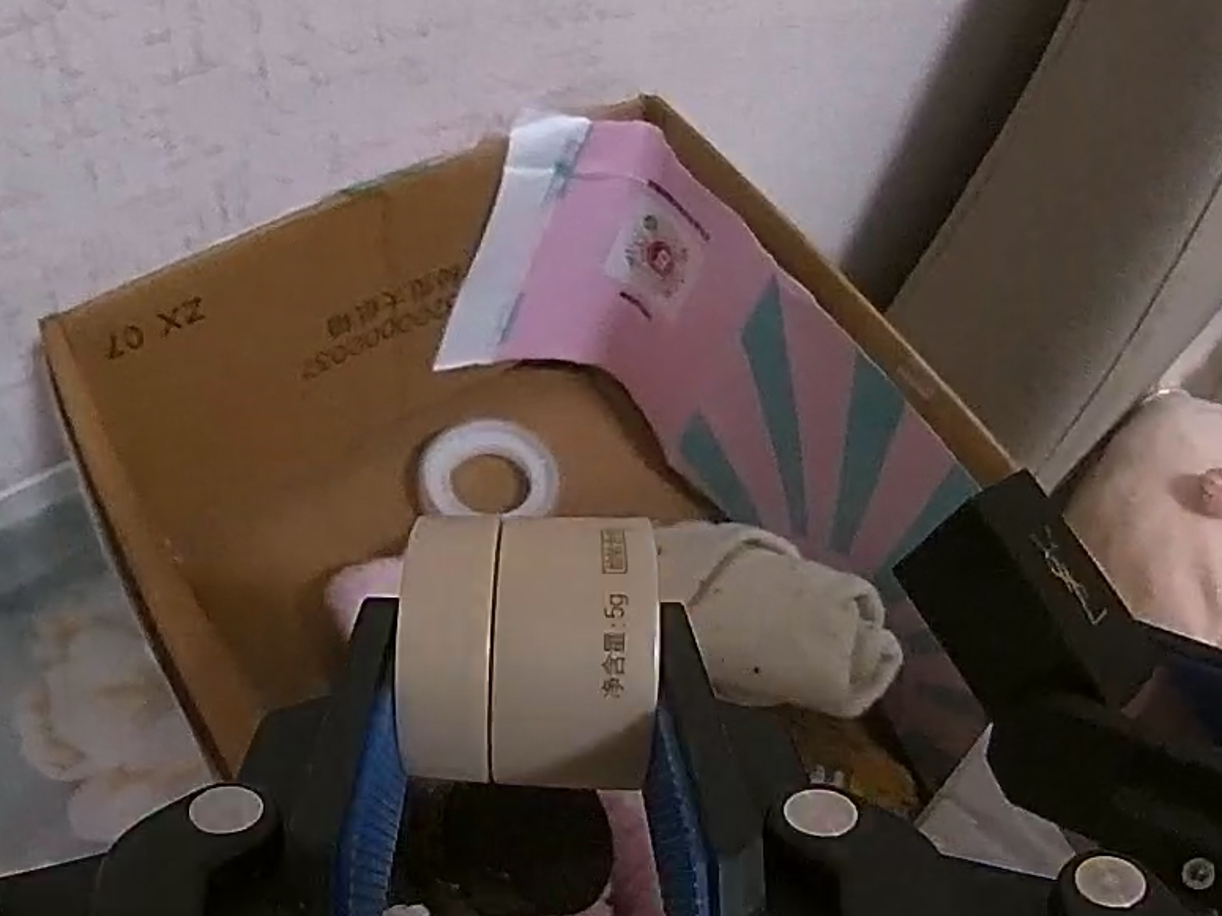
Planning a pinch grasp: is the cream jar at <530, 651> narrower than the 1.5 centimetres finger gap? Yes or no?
no
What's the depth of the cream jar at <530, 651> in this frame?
~10.6 centimetres
